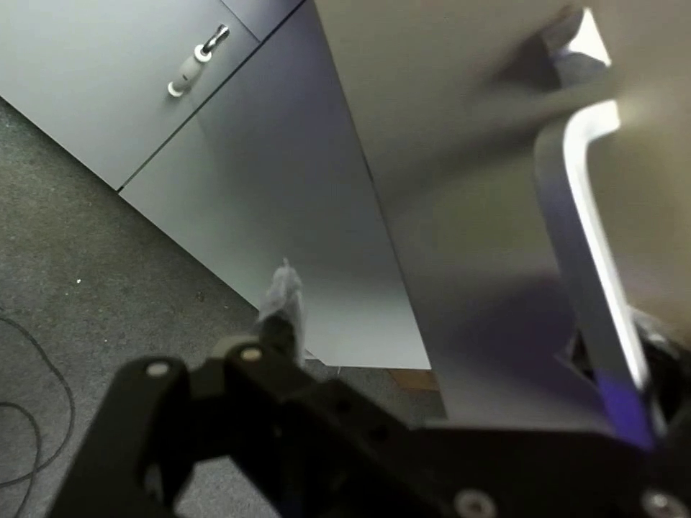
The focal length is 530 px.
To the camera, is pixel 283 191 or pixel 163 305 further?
pixel 163 305

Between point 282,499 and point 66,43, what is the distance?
74.7 centimetres

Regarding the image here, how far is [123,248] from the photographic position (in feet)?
3.474

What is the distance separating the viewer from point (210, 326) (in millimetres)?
1144

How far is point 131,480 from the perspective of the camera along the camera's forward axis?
0.256 feet

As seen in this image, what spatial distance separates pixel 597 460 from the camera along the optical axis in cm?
8.9

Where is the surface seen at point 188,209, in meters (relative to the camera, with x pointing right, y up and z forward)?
(-0.267, 0.084, 0.892)

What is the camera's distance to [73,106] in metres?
0.787

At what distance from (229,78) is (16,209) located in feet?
2.036

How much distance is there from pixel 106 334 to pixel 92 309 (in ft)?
0.188

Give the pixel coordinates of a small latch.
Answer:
(576,54)

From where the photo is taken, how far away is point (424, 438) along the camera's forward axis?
8.5cm

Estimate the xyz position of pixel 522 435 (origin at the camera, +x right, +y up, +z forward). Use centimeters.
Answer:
(3.2, -3.2, 9.5)

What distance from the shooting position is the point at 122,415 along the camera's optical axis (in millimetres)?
92

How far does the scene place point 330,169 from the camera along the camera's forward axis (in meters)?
0.632

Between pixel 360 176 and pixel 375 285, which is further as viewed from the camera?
pixel 375 285

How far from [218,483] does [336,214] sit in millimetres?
744
